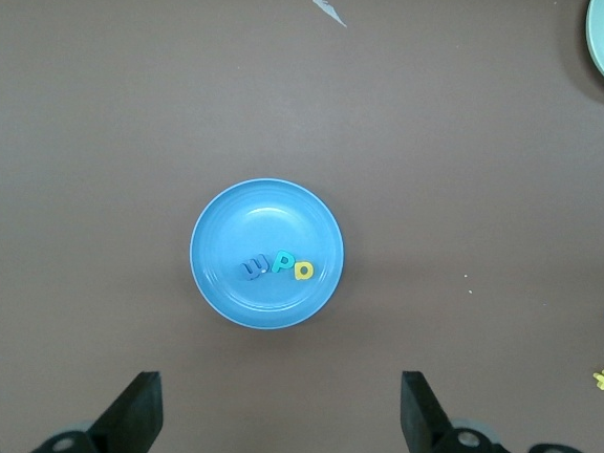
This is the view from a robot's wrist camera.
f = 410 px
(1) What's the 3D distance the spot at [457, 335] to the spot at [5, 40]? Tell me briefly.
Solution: I get 27.9 in.
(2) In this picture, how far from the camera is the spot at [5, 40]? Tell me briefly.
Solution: Somewhere near 20.2 in.
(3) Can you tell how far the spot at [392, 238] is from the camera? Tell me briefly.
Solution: About 21.6 in from the camera.
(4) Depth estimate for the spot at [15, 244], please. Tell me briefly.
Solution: I'd say 21.3 in.
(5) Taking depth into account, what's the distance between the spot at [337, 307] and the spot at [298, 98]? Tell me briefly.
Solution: The distance is about 11.2 in.
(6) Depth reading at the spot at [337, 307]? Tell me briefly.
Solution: Close to 22.0 in.
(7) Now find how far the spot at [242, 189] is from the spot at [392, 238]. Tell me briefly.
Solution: About 8.3 in.
